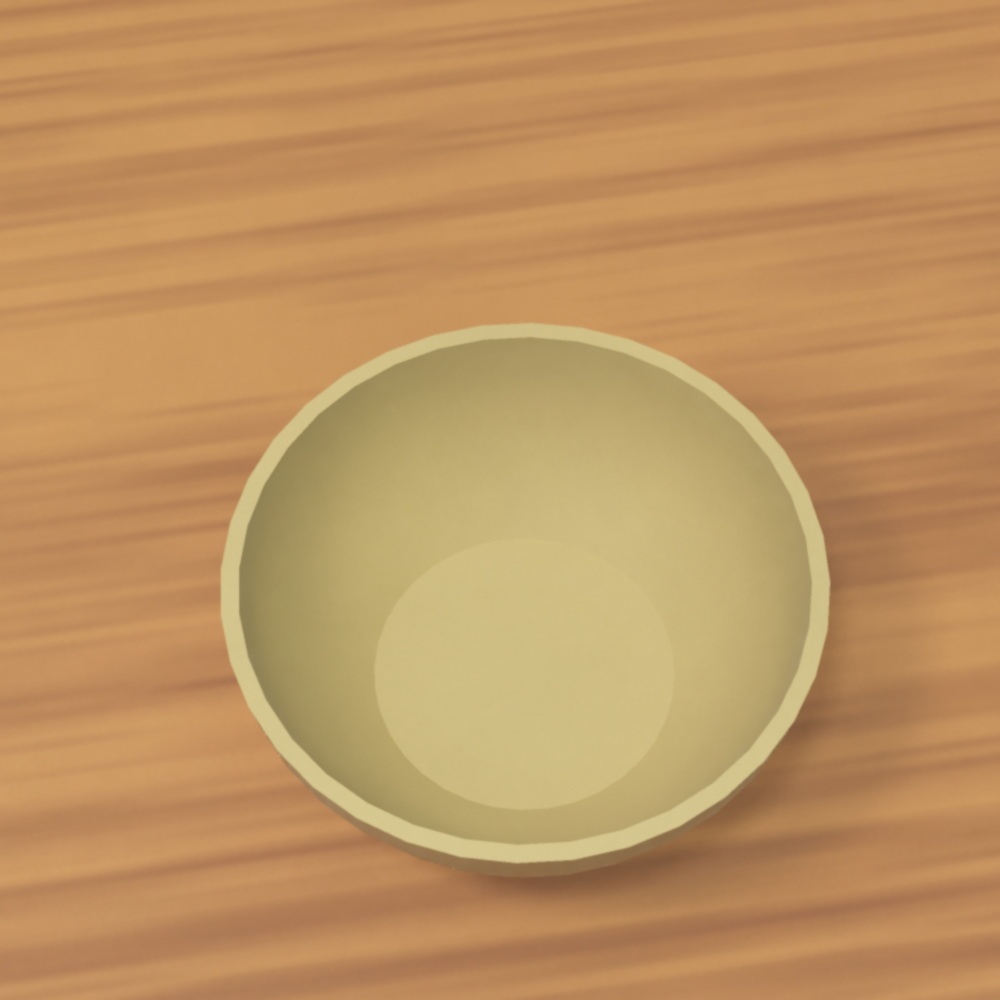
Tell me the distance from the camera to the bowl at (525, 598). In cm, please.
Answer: Approximately 42.5 centimetres
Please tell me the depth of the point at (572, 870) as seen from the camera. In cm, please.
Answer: Approximately 36.7 centimetres
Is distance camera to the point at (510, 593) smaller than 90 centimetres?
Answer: Yep
